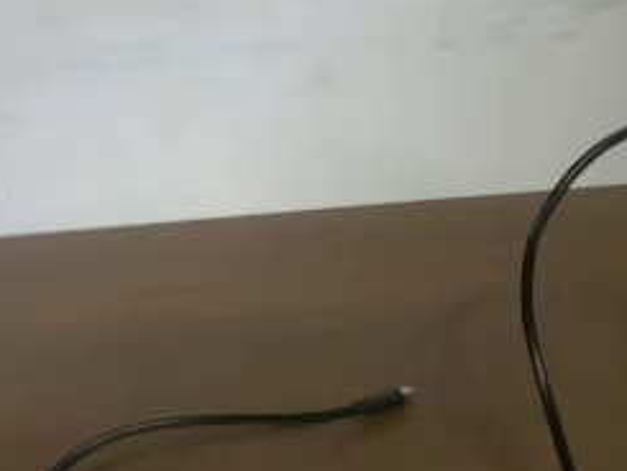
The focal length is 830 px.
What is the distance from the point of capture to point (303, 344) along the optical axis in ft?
1.553

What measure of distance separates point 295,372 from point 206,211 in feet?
0.781

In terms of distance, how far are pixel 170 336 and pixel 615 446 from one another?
271mm

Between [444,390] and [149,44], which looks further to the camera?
[149,44]

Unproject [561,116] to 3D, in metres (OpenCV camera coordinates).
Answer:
(0.178, -0.085, 0.582)

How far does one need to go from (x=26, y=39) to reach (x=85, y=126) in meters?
0.069

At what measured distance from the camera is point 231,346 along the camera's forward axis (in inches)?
19.05

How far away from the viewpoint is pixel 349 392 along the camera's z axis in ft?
1.390

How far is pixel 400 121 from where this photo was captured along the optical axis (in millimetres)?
604

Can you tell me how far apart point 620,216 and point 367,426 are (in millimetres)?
263

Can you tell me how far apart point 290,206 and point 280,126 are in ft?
0.204

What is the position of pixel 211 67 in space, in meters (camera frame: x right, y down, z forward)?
(-0.068, -0.117, 0.609)

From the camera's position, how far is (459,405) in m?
0.398

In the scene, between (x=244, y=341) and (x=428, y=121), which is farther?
(x=428, y=121)

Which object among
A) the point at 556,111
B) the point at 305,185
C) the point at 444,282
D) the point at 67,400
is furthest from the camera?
the point at 305,185

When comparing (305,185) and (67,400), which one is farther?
(305,185)

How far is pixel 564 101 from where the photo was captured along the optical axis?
57.8 cm

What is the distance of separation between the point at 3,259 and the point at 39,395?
0.208m

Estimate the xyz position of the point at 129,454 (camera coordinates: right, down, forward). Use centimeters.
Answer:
(-8.7, 10.6, 41.1)

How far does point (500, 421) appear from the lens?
1.246ft

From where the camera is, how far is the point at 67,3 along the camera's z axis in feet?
1.987

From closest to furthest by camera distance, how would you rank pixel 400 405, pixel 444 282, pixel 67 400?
pixel 400 405, pixel 67 400, pixel 444 282

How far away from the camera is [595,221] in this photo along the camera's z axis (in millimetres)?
549
